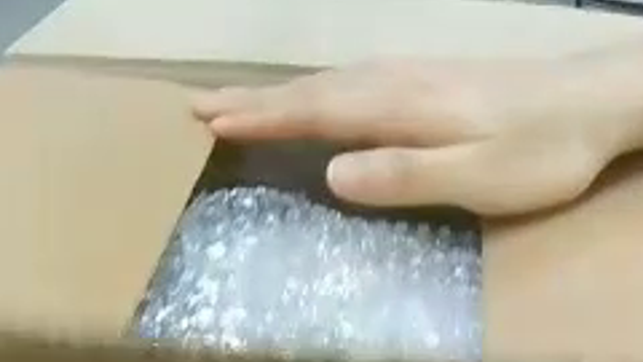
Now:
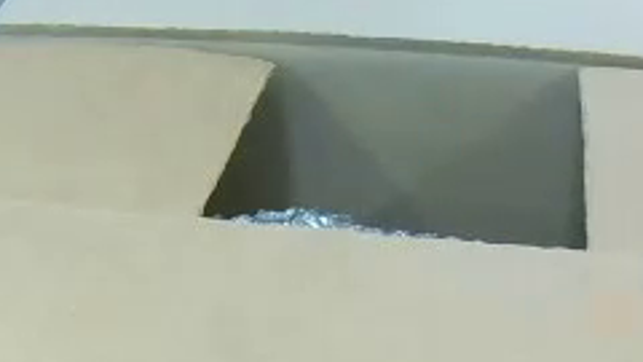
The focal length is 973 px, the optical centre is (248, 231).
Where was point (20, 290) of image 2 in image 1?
[59, 232]
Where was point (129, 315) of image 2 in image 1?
[144, 244]
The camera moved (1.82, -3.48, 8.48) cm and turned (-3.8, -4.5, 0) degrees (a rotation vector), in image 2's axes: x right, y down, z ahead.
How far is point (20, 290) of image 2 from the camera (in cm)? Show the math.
Match in image 1: (59, 232)
Lens distortion: small
With the camera's turn undone = (59, 232) rotated by (3.8, 4.5, 0) degrees = (137, 168)
Parallax in y = 168 - 290 = -122 px
Pixels from centre = 168 - 231 = -63 px
Depth = (focal length * move down - pixels from centre * move ahead) / parallax = (973 * (-3.48) - (-63) * 8.48) / (-122) = (-3386.04 - (-534.24)) / (-122) = -2851.8 / (-122) = 23.4 cm
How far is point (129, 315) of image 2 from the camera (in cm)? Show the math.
Match in image 1: (144, 244)
Lens distortion: small
With the camera's turn undone = (144, 244) rotated by (3.8, 4.5, 0) degrees = (221, 179)
Parallax in y = 179 - 315 = -136 px
Pixels from centre = 179 - 231 = -52 px
Depth = (focal length * move down - pixels from centre * move ahead) / parallax = (973 * (-3.48) - (-52) * 8.48) / (-136) = (-3386.04 - (-440.96)) / (-136) = -2945.08 / (-136) = 21.7 cm
